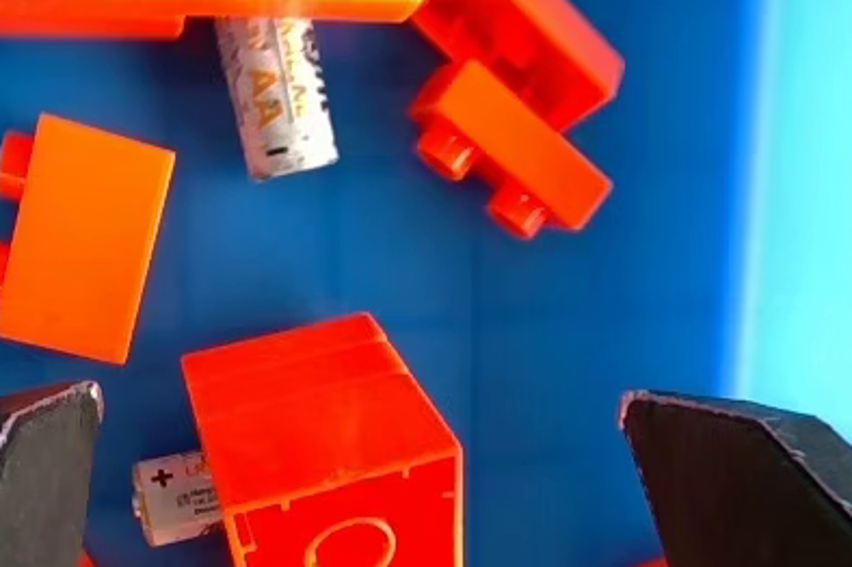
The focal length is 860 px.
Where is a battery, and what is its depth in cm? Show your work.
Location: (273, 70)
Edges: (234, 101), (323, 82)
Span in the image = √((323 - 234)² + (101 - 82)²) = 91 px
Physical span ≈ 1.3 cm
Depth = focal length × physical span / span in the image = 860 × 1.3 / 91 = 12.3 cm
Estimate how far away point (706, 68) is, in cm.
13.1
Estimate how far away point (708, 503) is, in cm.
8.9
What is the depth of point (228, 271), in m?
0.139
